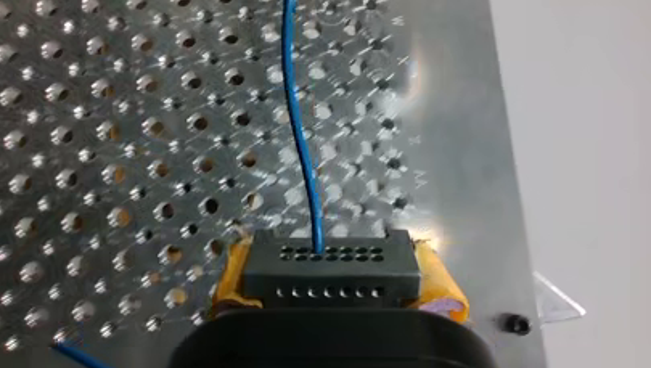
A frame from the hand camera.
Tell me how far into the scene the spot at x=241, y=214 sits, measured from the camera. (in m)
Roughly 0.226 meters from the viewpoint.
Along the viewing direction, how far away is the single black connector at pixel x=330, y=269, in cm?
Estimated at 11.2 centimeters.
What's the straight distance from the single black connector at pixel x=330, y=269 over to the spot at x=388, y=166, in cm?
~13.1 centimeters
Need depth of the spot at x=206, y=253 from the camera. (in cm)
Its depth is about 22.3 centimeters.
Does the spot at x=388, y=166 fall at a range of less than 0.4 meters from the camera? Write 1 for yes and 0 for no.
1
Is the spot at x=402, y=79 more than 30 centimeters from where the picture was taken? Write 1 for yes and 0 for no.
0
